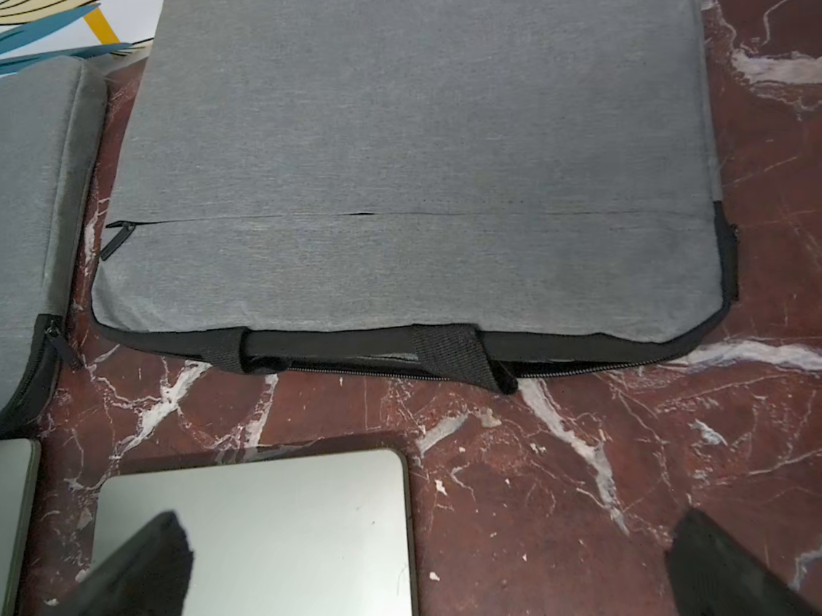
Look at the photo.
to reach the silver laptop located at (300, 611) the gripper should move how much each direction in its frame
A: right: 7.0 cm, up: 18.9 cm and forward: 9.4 cm
B: left: 7.0 cm, down: 18.9 cm and forward: 9.4 cm
C: right: 7.0 cm, down: 18.9 cm and forward: 9.4 cm
D: left: 7.0 cm, up: 18.9 cm and forward: 9.4 cm
-> B
find the forward offset of the black strap located at (449, 350) from the fingertips along the gripper's pointing direction
A: 48.7 cm
B: 13.9 cm
C: 26.0 cm
D: 91.3 cm
-> B
For alignment with the black strap located at (449, 350), what lateral step should the arm take? Report lengths in cm.
-> Right: 1.0 cm.
Estimate how far from the lens the grey fabric laptop bag located at (416, 186) is.
A: 28.6 cm
B: 44.4 cm
-> A
How far should the hand move laterally to line up with the grey fabric laptop bag located at (416, 186)? Report lengths in cm.
-> Left: 0.8 cm.
